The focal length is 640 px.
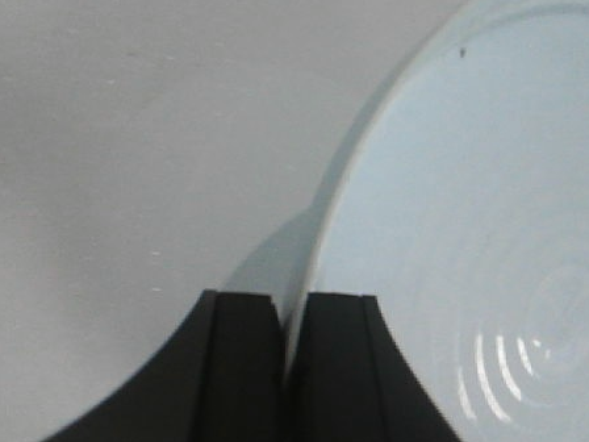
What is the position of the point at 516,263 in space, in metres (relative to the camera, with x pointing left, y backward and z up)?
(-0.053, -0.155, -0.010)

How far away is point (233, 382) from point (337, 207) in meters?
0.053

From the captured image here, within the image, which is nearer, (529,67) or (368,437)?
(368,437)

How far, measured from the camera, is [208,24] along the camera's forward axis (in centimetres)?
19.4

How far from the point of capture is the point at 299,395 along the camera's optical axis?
0.298ft

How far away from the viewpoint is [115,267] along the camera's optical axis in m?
0.186

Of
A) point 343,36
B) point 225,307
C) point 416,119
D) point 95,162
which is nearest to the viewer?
point 225,307

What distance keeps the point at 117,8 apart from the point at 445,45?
0.097 metres

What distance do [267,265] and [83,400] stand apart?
6.7 centimetres

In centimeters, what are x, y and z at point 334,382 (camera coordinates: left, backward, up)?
(-0.5, -9.0, -2.2)

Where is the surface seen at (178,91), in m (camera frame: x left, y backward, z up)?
(0.035, -0.191, 0.039)

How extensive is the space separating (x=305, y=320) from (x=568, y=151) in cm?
8.8

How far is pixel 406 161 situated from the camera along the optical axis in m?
0.137

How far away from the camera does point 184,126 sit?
0.193 meters

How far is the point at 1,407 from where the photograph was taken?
175mm

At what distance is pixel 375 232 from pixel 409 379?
4.9 cm

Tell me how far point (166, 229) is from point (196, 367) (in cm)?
10.7

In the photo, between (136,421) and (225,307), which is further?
(225,307)

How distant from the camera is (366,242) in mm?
136

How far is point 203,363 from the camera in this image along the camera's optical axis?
3.58 inches

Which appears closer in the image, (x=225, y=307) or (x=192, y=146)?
(x=225, y=307)

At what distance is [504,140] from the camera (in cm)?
14.7

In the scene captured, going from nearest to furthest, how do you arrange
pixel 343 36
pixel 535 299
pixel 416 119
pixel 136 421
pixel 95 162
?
pixel 136 421 < pixel 416 119 < pixel 535 299 < pixel 95 162 < pixel 343 36
